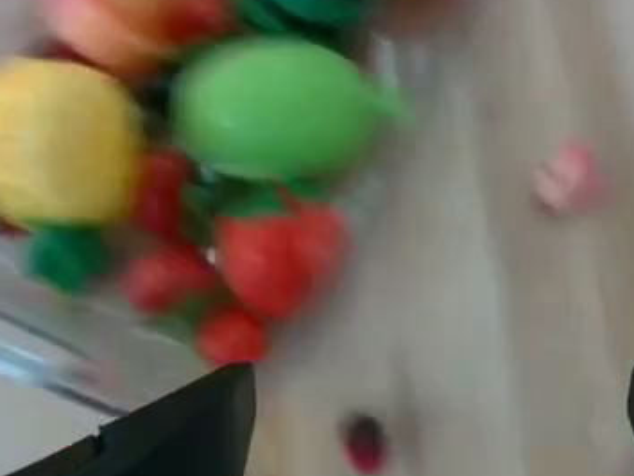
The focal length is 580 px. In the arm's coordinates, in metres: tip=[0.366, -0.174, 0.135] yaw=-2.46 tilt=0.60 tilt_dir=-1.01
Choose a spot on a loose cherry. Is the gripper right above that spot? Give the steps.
Loose cherry: pixel (366, 441)
Where the gripper would land: (393, 410)
Gap right in the image: about -0.011 m
Gap up in the image: about -0.010 m
Image right, in the arm's axes = (cos(yaw), sin(yaw)) = (cos(-2.46), sin(-2.46)) = (-0.777, -0.630)
Image up, in the arm's axes = (-sin(yaw), cos(yaw)) = (0.630, -0.777)
Move = gap right * image right + gap up * image up = -0.011 * (-0.777, -0.630) + (-0.010) * (0.630, -0.777) = (0.002, 0.015) m
New position = tip + move = (0.366, -0.174) + (0.002, 0.015) = (0.368, -0.159) m
Length of the move = sqrt(0.002^2 + 0.015^2) = 0.015 m
Lined up (within 0.02 m)? 0.015 < 0.02, so yes
